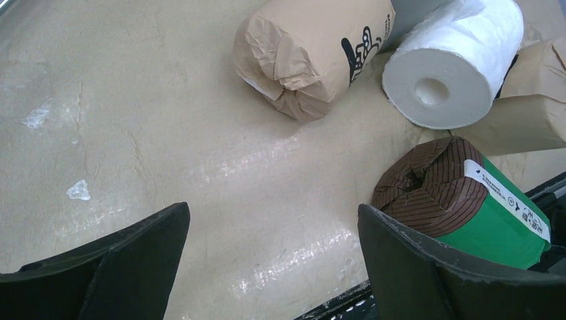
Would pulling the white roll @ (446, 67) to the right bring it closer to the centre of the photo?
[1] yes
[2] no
[2] no
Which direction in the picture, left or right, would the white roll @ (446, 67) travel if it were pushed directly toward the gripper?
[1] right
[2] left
[2] left
